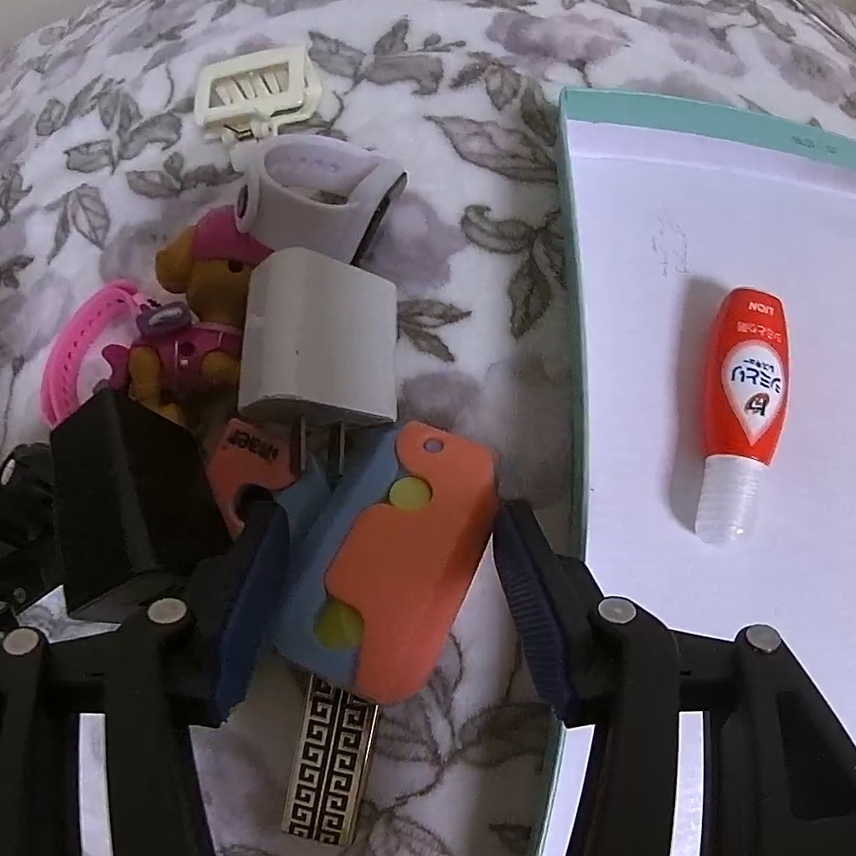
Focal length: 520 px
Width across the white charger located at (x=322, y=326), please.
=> about 43 millimetres
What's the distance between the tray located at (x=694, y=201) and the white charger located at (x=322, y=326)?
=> about 143 millimetres
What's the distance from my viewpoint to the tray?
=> about 158 millimetres
